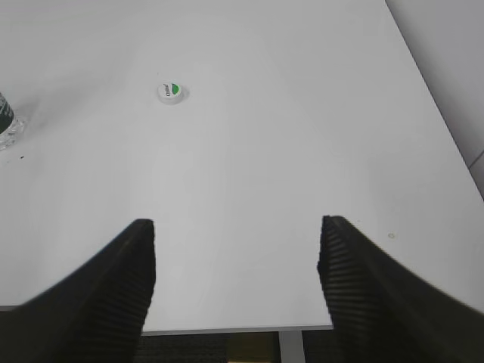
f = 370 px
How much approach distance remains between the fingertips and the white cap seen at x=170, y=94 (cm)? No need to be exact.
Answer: 39 centimeters
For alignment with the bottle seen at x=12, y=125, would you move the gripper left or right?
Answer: Left
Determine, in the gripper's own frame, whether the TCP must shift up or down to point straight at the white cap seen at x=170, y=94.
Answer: Down
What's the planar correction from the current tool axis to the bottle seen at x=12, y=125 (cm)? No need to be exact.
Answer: 25 centimeters to the left, then 6 centimeters down
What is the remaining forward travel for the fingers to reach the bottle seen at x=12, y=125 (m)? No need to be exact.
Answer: 0.32 meters
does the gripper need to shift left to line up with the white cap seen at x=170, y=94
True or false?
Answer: True
